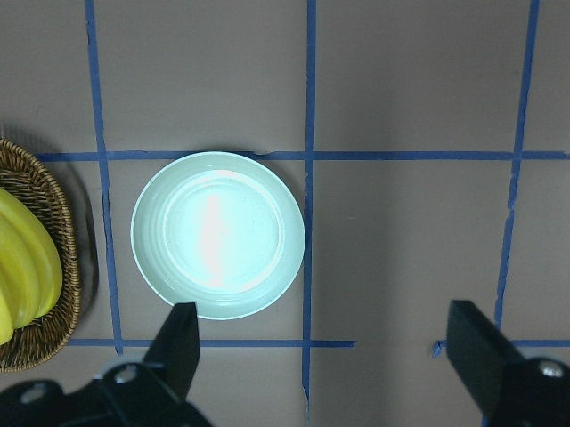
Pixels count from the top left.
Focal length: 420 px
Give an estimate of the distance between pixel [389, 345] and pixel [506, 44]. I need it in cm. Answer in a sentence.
The segment joining pixel [389, 345] and pixel [506, 44] has a length of 37.5 centimetres.
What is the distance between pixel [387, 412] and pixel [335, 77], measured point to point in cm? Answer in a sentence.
The estimated distance from pixel [335, 77] to pixel [387, 412] is 42.7 centimetres.
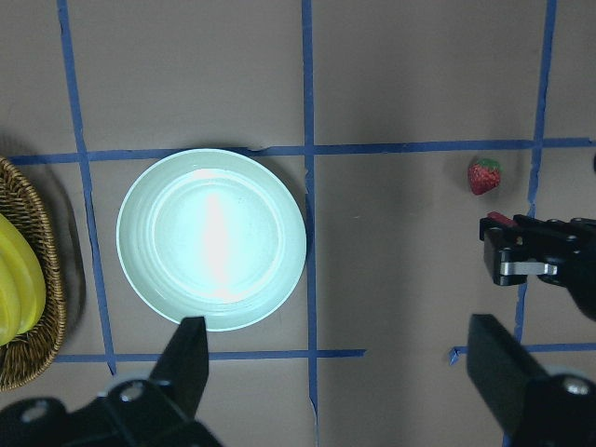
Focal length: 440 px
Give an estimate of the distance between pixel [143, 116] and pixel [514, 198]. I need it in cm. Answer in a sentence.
The segment joining pixel [143, 116] and pixel [514, 198] has a length of 39.9 centimetres.
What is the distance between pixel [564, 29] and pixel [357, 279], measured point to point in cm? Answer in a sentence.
The estimated distance from pixel [357, 279] to pixel [564, 29] is 32.9 centimetres.
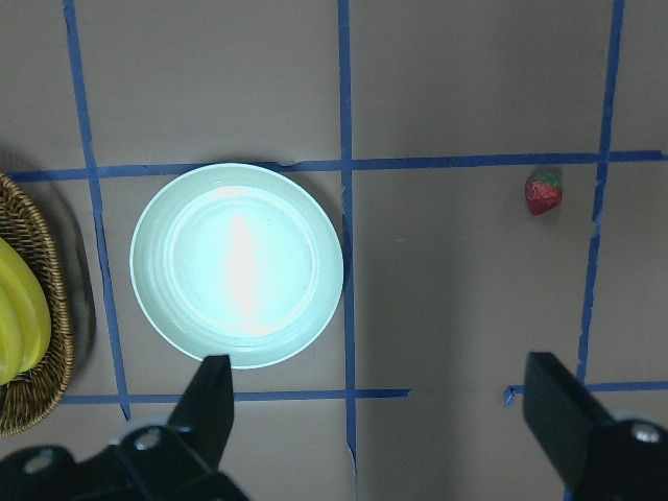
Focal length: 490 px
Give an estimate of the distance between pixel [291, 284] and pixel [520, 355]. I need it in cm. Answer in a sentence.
The segment joining pixel [291, 284] and pixel [520, 355] has a length of 24.3 centimetres.
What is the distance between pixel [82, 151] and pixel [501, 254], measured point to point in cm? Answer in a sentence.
The estimated distance from pixel [501, 254] to pixel [82, 151] is 40.6 centimetres.
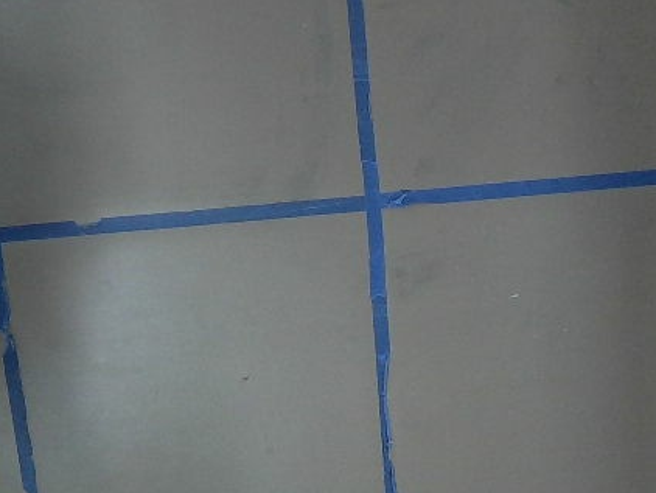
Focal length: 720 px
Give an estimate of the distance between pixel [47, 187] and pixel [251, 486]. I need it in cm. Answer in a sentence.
The segment joining pixel [47, 187] and pixel [251, 486] has a length of 23.7 centimetres.
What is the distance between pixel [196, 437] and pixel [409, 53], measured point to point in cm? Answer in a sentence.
The estimated distance from pixel [409, 53] to pixel [196, 437] is 28.6 centimetres.
